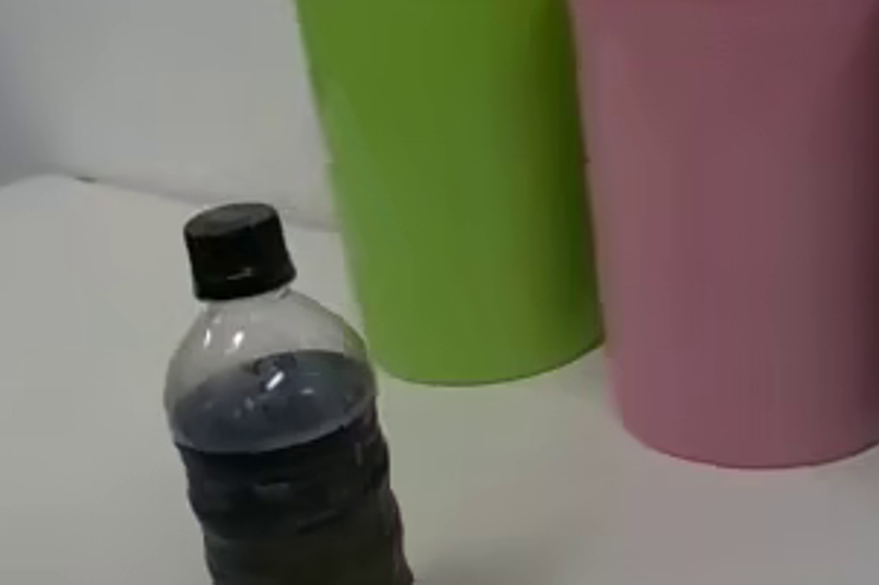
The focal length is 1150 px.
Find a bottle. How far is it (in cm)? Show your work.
Pixel: (301, 481)
Endpoints: (188, 494), (386, 444)
Span in pixels = √((386 − 188)² + (494 − 444)²) = 204 px
True span ≈ 6.6 cm
Distance from the camera = focal length × true span ÷ span in pixels = 1150 × 6.6 ÷ 204 = 37.2 cm
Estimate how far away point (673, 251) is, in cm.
49.6
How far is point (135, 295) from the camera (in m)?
0.826
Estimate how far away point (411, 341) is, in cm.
63.6
